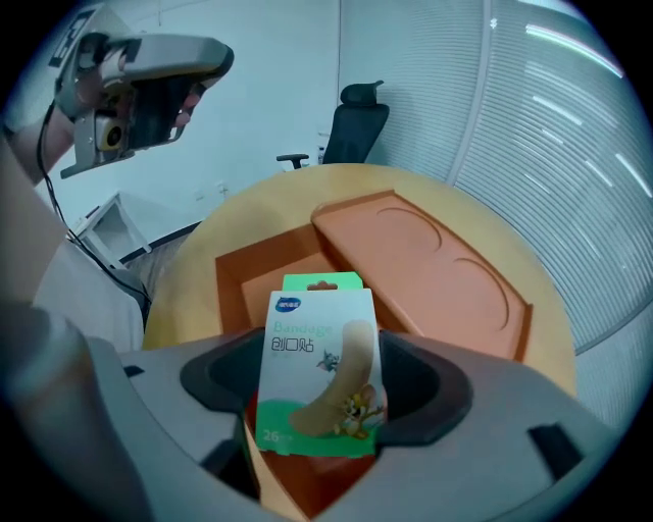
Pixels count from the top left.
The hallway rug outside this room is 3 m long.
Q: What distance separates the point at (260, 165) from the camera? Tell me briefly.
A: That's 139.5 cm.
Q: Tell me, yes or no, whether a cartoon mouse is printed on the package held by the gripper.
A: Yes, a cartoon mouse is printed on it.
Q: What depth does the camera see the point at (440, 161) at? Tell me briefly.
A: Its depth is about 62.5 cm.
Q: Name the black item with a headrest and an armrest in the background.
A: An office chair
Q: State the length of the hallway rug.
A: The hallway rug is 3 m long.
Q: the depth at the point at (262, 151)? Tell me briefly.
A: The camera is 130.0 cm from the point at (262, 151).
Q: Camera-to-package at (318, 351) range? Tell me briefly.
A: 7.4 cm.
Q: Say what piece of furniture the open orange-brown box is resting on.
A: A round wooden table
